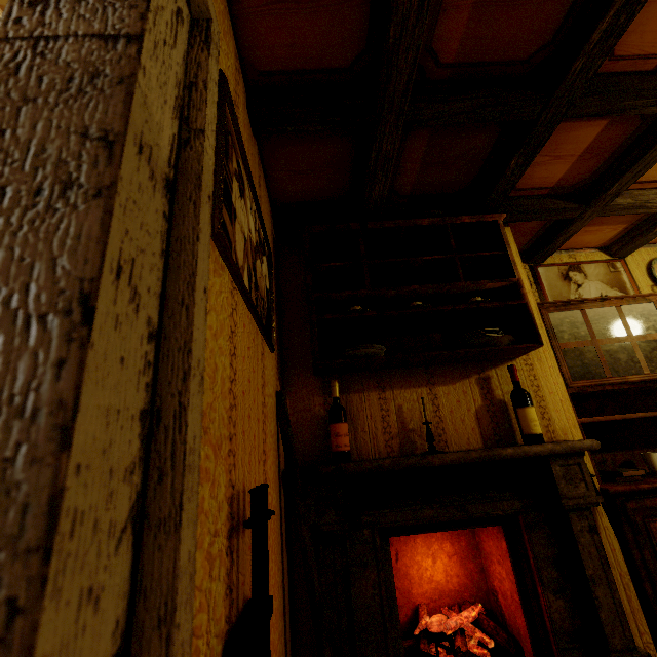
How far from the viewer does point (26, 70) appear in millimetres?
464

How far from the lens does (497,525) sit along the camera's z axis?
190 centimetres

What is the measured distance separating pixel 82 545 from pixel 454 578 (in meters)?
2.61

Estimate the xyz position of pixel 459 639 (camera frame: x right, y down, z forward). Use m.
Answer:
(0.73, 1.73, 1.83)

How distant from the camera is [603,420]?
2.18 metres

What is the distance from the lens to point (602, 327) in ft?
7.82

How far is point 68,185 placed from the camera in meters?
0.39

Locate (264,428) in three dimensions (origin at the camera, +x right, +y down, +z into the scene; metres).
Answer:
(-0.26, 0.40, 1.32)

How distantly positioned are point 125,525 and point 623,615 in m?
2.39

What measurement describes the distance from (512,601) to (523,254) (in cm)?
275

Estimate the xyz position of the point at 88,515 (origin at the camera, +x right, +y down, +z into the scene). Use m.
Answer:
(-0.22, 0.17, 0.30)

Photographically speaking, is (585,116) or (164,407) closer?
(164,407)

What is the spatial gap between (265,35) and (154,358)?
1558 mm

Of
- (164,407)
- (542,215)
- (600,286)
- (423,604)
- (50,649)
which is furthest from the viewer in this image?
(600,286)

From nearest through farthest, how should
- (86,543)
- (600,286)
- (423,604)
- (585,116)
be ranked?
1. (86,543)
2. (585,116)
3. (423,604)
4. (600,286)

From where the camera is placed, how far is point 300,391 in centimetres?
210

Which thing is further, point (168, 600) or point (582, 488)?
point (582, 488)

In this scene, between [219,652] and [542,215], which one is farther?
[542,215]

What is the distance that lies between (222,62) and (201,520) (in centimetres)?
132

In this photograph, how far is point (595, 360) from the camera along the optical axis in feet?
7.56

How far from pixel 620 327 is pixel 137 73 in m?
3.08

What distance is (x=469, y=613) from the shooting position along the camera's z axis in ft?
6.49

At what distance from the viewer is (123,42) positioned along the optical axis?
1.61ft
